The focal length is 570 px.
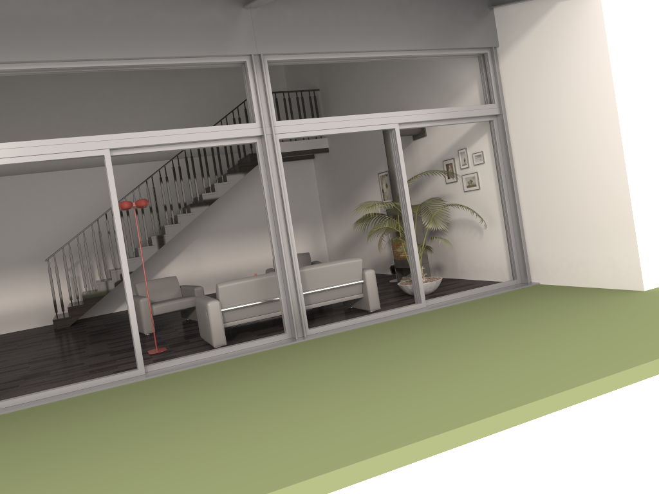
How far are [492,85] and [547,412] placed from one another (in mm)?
4939

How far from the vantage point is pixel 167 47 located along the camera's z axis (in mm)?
5676

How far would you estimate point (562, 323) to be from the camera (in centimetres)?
504

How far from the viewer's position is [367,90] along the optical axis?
419 inches

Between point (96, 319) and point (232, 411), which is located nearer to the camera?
point (232, 411)

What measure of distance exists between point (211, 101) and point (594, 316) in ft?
35.2

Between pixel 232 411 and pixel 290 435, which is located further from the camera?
pixel 232 411

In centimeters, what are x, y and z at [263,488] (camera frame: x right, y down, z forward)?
(-32, 127, 275)

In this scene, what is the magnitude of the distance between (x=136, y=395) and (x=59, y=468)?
55.5 inches

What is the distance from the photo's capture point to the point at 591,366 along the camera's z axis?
3785 millimetres

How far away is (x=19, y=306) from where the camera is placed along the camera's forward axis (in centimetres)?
1104

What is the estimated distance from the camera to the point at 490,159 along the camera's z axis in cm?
776

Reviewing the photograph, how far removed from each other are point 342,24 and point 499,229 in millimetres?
3465

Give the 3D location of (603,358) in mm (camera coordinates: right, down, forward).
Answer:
(1876, 916, 3907)

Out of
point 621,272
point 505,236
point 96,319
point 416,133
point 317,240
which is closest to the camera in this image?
point 621,272

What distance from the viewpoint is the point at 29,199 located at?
11.2 metres

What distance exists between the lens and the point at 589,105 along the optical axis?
20.2 feet

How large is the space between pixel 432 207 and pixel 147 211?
253 inches

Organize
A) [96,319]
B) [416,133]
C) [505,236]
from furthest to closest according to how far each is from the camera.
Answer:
[96,319]
[416,133]
[505,236]

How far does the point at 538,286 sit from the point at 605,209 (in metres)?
1.37

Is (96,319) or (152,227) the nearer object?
(96,319)

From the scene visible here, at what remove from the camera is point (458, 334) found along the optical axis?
5227 mm

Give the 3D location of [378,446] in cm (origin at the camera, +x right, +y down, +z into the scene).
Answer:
(26, 118, 303)
